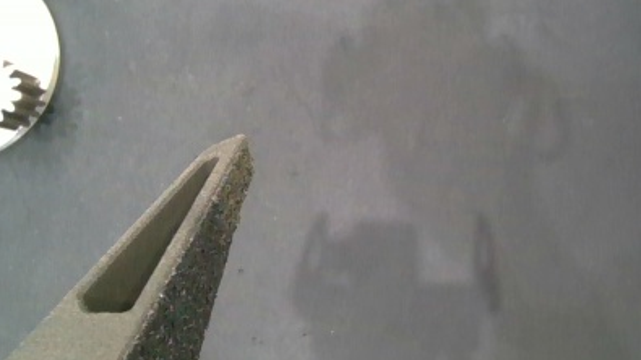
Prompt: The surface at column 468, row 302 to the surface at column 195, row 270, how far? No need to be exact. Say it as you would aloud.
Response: twenty-seven centimetres

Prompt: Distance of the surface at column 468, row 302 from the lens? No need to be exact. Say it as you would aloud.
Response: thirty-four centimetres

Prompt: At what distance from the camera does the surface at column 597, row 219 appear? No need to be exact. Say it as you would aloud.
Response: thirty-three centimetres

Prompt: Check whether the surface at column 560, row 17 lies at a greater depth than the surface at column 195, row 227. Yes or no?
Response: yes

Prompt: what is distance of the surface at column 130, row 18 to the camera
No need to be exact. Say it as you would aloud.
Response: thirty-seven centimetres

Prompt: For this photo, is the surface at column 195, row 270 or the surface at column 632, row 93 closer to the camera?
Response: the surface at column 195, row 270

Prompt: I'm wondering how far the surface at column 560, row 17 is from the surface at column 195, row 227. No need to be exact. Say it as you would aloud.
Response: thirty-three centimetres

